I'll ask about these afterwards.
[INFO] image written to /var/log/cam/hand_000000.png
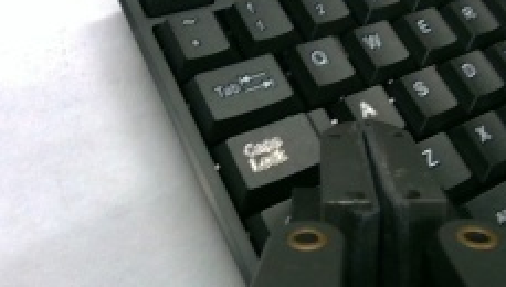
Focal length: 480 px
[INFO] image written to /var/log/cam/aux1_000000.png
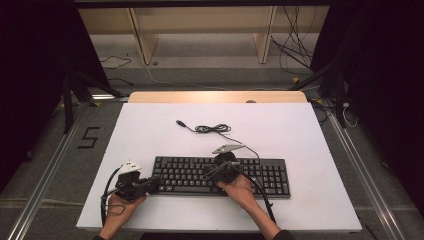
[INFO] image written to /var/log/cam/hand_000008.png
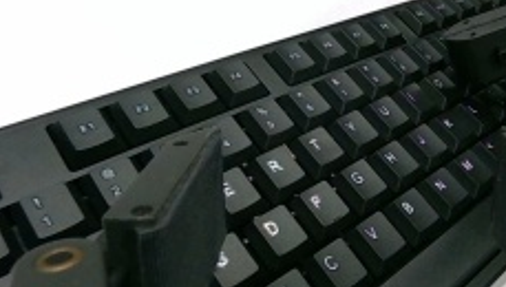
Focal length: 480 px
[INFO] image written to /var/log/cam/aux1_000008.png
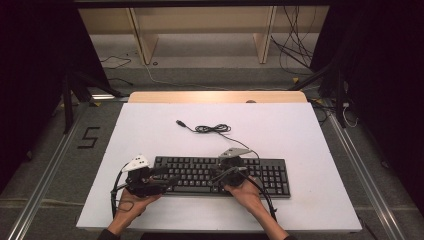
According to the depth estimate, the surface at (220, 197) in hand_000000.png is one hundred twelve millimetres from the camera.
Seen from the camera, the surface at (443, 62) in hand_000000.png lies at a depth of one hundred forty-one millimetres.
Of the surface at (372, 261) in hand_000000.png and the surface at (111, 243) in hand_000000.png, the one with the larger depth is the surface at (111, 243) in hand_000000.png.
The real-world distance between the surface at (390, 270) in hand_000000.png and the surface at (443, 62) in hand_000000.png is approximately eighty-seven millimetres.
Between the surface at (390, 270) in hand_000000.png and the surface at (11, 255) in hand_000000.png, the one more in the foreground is the surface at (390, 270) in hand_000000.png.
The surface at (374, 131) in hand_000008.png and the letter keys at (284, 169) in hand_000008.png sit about forty-three millimetres from each other.
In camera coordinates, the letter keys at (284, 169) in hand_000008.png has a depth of one hundred sixty-four millimetres.
